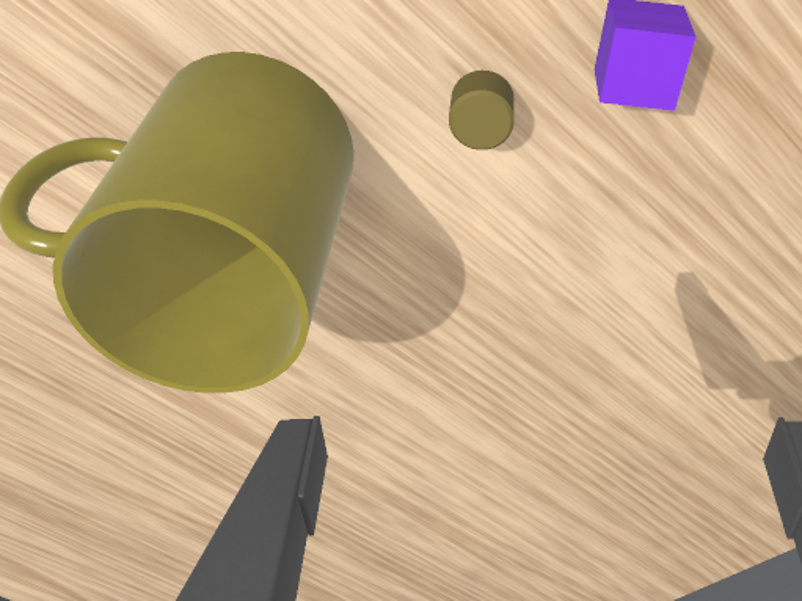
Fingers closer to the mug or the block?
the block
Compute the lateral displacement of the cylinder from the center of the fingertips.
Estimate: 1.1 centimeters left.
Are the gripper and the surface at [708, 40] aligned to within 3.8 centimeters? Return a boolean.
False
